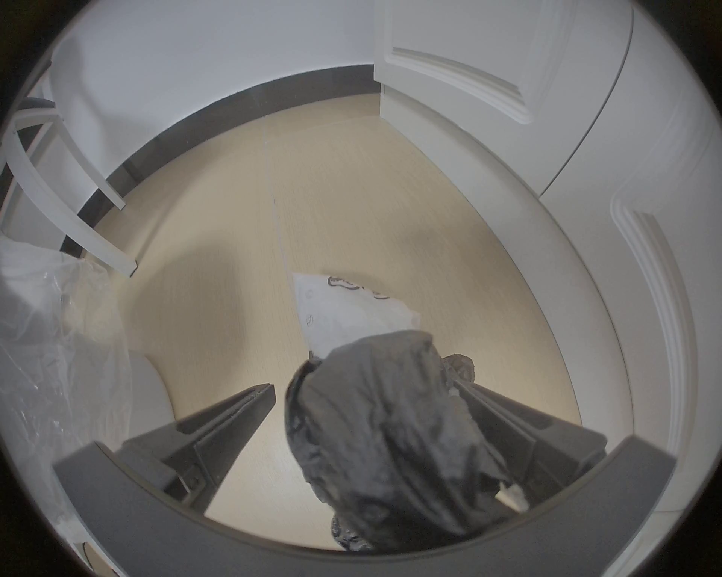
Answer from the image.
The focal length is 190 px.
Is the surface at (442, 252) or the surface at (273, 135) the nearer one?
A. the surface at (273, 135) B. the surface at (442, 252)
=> B.
